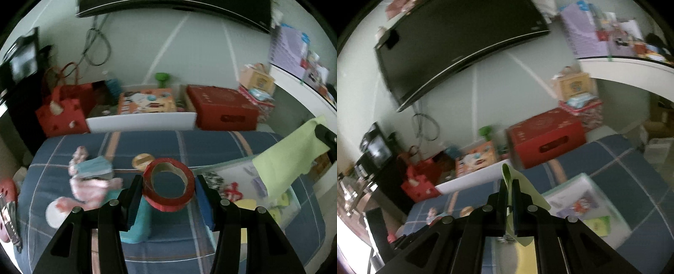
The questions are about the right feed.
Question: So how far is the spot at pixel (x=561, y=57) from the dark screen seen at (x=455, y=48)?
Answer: Roughly 57.1 centimetres.

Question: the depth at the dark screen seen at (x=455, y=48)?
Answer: 39.5 centimetres from the camera.

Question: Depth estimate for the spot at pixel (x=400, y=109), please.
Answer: About 49.8 centimetres from the camera.

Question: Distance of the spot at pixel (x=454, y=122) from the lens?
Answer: Roughly 72.5 centimetres from the viewpoint.

